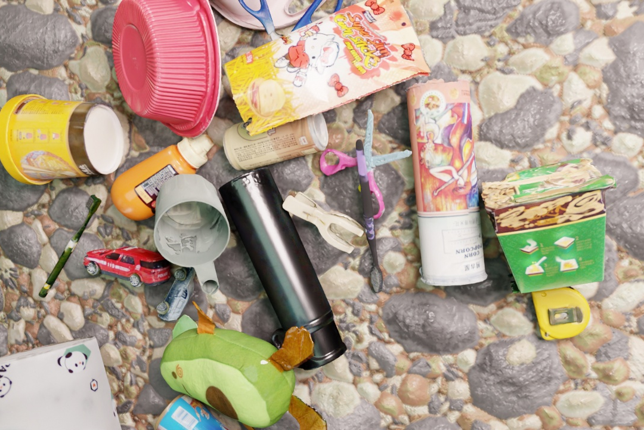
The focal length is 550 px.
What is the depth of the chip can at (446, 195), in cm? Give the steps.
Opposite edges: (437, 79), (455, 286)
Physical size across the line of sight ≈ 22.7 cm
Apparent size = √((455 − 437)² + (286 − 79)²) = 208 px
Depth = focal length × physical size ÷ apparent size = 550 × 22.7 ÷ 208 = 60.0 cm
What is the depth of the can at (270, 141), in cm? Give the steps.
Opposite edges: (224, 151), (327, 126)
Physical size across the line of sight ≈ 12.7 cm
Apparent size = √((327 − 224)² + (151 − 126)²) = 106 px
Depth = focal length × physical size ÷ apparent size = 550 × 12.7 ÷ 106 = 65.9 cm
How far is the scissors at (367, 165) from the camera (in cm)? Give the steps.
Opposite edges: (323, 151), (383, 214)
Physical size across the line of sight ≈ 10.0 cm
Apparent size = √((383 − 323)² + (214 − 151)²) = 87 px
Depth = focal length × physical size ÷ apparent size = 550 × 10.0 ÷ 87 = 63.2 cm
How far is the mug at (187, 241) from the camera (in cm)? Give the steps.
Opposite edges: (213, 185), (203, 291)
Physical size across the line of sight ≈ 13.0 cm
Apparent size = √((213 − 203)² + (291 − 185)²) = 106 px
Depth = focal length × physical size ÷ apparent size = 550 × 13.0 ÷ 106 = 67.5 cm
